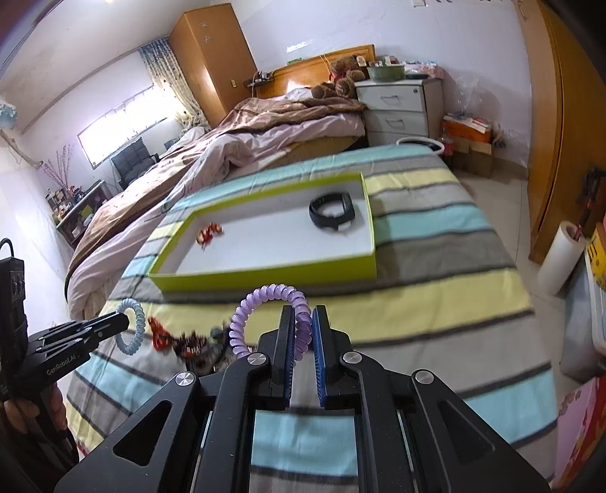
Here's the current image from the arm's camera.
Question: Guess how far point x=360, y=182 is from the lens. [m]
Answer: roughly 0.288 metres

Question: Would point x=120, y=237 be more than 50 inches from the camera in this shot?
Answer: nope

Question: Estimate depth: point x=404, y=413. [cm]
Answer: roughly 6.1 centimetres

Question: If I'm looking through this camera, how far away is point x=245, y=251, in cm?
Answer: roughly 28.5 centimetres

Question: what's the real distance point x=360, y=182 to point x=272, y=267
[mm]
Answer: roughly 170 millimetres

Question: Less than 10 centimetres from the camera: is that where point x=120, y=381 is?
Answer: nope

